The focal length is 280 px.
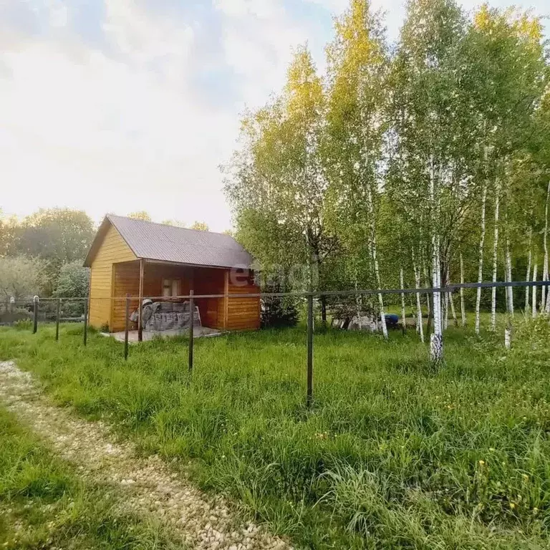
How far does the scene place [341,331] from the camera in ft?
31.4

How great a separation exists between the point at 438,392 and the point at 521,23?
10371 millimetres

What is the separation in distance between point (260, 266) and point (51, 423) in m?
7.59

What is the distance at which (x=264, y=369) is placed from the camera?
184 inches

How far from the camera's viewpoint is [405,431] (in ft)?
8.15

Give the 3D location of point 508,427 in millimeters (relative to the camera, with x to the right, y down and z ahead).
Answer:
(2042, 1335, 2465)

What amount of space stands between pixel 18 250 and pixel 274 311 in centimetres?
2561

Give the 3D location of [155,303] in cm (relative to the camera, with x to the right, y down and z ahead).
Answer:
(-431, 102, 1014)

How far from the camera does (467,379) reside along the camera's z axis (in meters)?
3.91

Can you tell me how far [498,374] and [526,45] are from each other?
25.8ft

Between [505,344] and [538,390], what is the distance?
6.36 ft

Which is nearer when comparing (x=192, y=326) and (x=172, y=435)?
(x=172, y=435)

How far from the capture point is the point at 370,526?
5.50 feet

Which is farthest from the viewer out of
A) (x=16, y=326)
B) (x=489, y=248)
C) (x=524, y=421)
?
(x=16, y=326)

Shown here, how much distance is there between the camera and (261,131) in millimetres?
10867

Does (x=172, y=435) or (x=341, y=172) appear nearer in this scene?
(x=172, y=435)

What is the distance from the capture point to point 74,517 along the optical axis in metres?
1.78

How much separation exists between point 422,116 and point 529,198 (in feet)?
12.8

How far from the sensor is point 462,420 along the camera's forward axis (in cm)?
260

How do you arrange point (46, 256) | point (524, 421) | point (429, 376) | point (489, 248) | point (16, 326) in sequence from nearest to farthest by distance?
point (524, 421) < point (429, 376) < point (489, 248) < point (16, 326) < point (46, 256)

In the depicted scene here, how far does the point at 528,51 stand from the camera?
6.62 m

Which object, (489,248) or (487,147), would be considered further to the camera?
(489,248)

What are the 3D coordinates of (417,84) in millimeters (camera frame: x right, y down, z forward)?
(3033, -4036, 5992)
